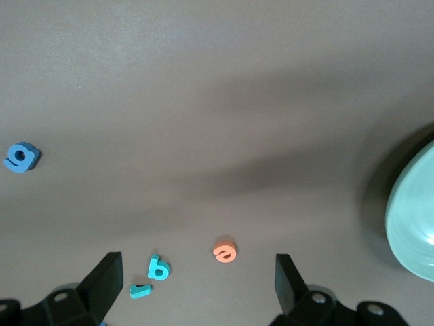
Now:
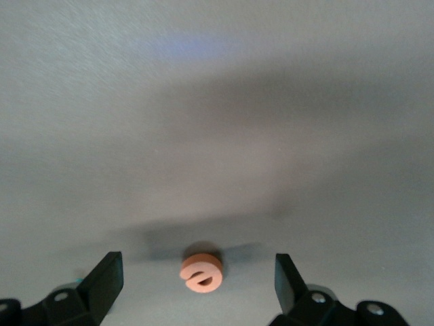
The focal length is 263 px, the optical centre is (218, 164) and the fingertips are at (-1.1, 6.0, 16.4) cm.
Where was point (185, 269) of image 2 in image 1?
[216, 249]
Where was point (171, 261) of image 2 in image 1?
[206, 242]
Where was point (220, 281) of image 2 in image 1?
[235, 256]
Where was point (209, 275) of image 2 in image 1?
[229, 252]
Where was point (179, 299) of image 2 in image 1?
[210, 266]
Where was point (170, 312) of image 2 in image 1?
[204, 274]
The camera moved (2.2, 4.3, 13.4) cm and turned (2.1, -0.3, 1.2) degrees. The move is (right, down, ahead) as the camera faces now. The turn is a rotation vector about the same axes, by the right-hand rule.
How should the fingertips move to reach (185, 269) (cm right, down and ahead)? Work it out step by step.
Same point in image 1: (216, 249)
Lens distortion: small
Corrected for the turn = (216, 249) rotated by (-2.1, 0.3, -1.2) degrees = (219, 260)
Parallax in x = 219 - 185 = 34 px
Pixels from centre = 219 - 218 = 1 px
Depth = (focal length * move right - pixels from centre * move ahead) / parallax = (263 * 2.2 - 1 * 13.4) / 34 = (578.6 - 13.4) / 34 = 565.2 / 34 = 16.6 cm
Right of the camera = (x - centre x) * depth / focal length = (185 - 218) * 16.6 / 263 = -2.1 cm
Down from the camera = (y - centre y) * depth / focal length = (269 - 164) * 16.6 / 263 = 6.6 cm
From the fingertips = (right, down, depth) - fingertips = (-2.1, 6.6, 16.6) - (-1.1, 6.0, 16.4) = (-1.0, 0.6, 0.2) cm
Between the fingers? yes
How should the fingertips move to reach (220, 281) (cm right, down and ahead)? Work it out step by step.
Same point in image 1: (235, 256)
Lens distortion: small
Corrected for the turn = (235, 256) rotated by (-2.1, 0.3, -1.2) degrees = (239, 267)
Parallax in x = 239 - 220 = 19 px
Pixels from centre = 239 - 218 = 21 px
Depth = (focal length * move right - pixels from centre * move ahead) / parallax = (263 * 2.2 - 21 * 13.4) / 19 = (578.6 - 281.4) / 19 = 297.2 / 19 = 15.6 cm
Right of the camera = (x - centre x) * depth / focal length = (220 - 218) * 15.6 / 263 = 0.1 cm
Down from the camera = (y - centre y) * depth / focal length = (281 - 164) * 15.6 / 263 = 6.9 cm
From the fingertips = (right, down, depth) - fingertips = (0.1, 6.9, 15.6) - (-1.1, 6.0, 16.4) = (1.2, 0.9, -0.8) cm
Between the fingers? yes
